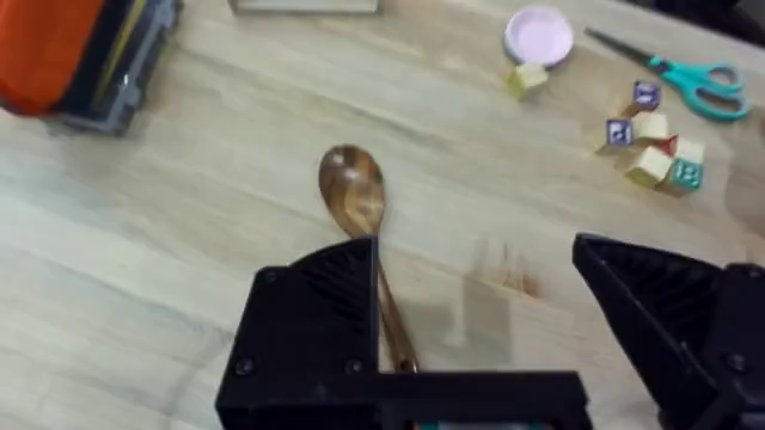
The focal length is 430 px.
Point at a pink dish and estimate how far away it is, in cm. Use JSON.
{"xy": [538, 31], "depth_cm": 53.7}
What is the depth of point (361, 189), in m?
0.454
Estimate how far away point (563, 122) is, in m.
0.512
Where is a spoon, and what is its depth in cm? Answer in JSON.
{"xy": [352, 184], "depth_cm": 45.3}
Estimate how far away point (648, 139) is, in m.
0.481
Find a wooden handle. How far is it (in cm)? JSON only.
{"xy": [404, 362], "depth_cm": 42.1}
